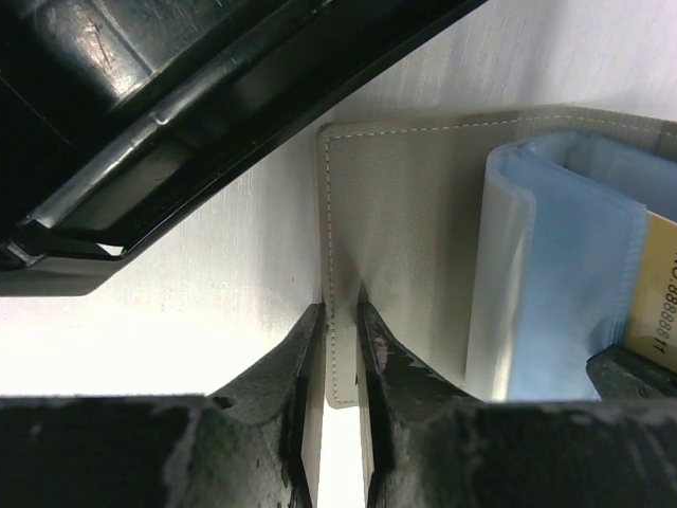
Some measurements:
* **estimated depth of the blue sleeve at column 568, row 287:** 4 inches.
* **estimated depth of the open card holder at column 399, row 211:** 5 inches.
* **estimated depth of the gold card at column 676, row 298:** 3 inches.
* **estimated depth of pixel column 122, row 166:** 3 inches.
* **estimated depth of pixel column 133, row 372:** 6 inches.
